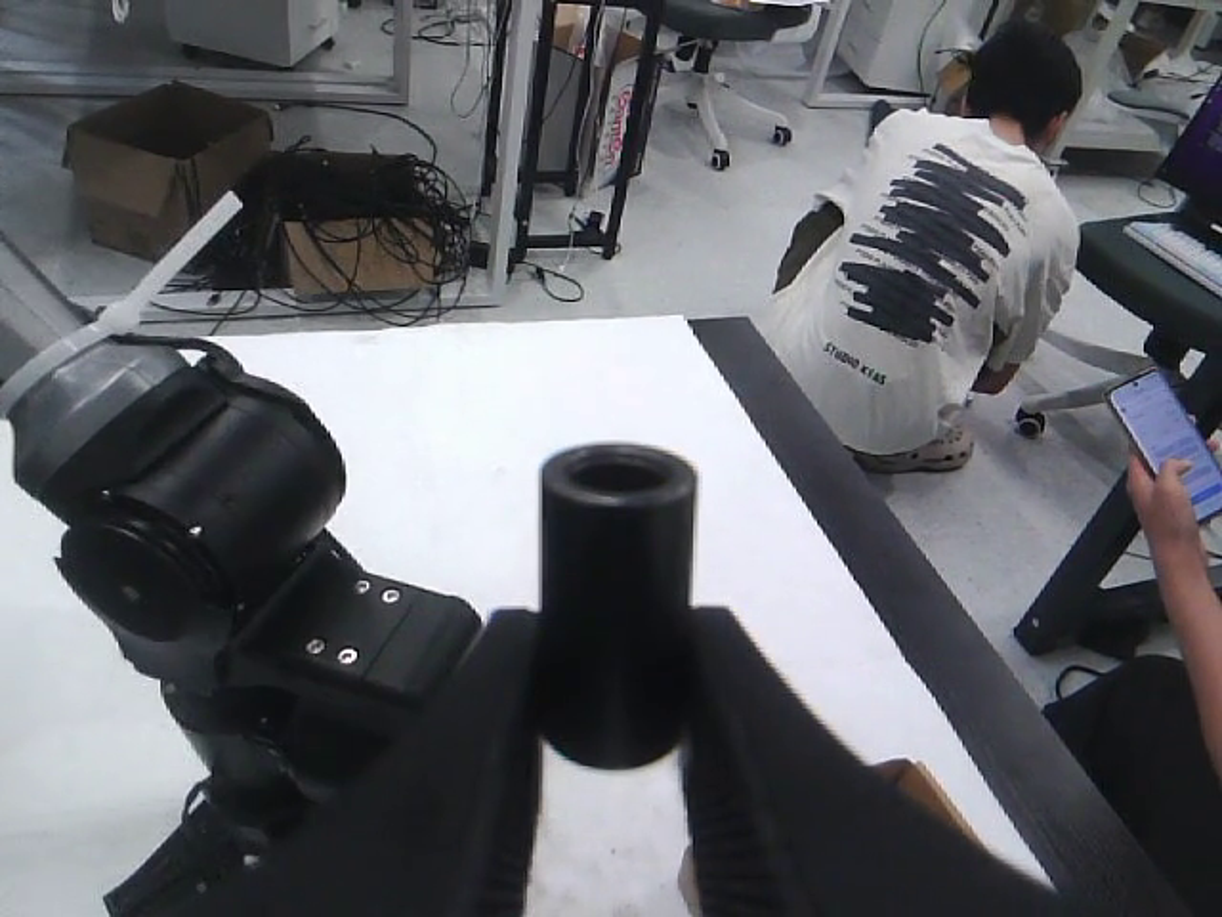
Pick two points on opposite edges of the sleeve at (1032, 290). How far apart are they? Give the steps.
True span ≈ 29.4 cm
Edges: (987, 365), (1075, 221)
Span in the image = √((1075 - 987)² + (365 - 221)²) = 169 px
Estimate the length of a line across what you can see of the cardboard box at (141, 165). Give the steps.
True span ≈ 38.9 cm
Edges: (88, 216), (215, 95)
Span in the image = √((215 - 88)² + (216 - 95)²) = 175 px
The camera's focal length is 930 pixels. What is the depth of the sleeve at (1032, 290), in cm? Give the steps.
Distance from the camera = focal length · true span / span in the image = 930 · 29.4 / 169 = 161.8 cm
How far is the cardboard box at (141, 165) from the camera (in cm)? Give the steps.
Distance from the camera = focal length · true span / span in the image = 930 · 38.9 / 175 = 206.7 cm
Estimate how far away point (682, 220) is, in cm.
261.6
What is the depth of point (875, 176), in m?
1.639
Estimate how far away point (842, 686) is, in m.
0.617
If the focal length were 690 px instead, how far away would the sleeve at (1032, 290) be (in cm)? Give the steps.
Distance from the camera = focal length · true span / span in the image = 690 · 29.4 / 169 = 120.0 cm
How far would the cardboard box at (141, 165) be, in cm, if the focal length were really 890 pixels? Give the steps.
Distance from the camera = focal length · true span / span in the image = 890 · 38.9 / 175 = 197.8 cm
